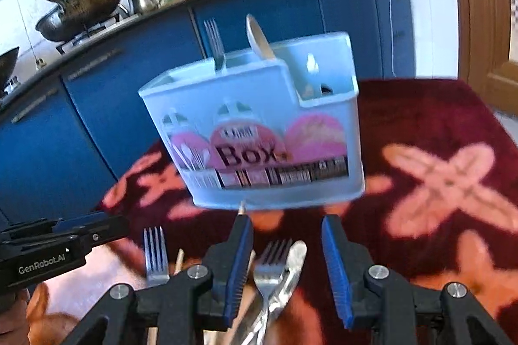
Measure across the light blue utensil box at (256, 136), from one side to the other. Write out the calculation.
True size ≈ 15.7 cm
Edges: (241, 50), (269, 209)
Apparent size = √((269 - 241)² + (209 - 50)²) = 161 px
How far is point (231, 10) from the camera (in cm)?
67.5
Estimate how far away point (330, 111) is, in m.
0.20
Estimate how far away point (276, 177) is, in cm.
24.1
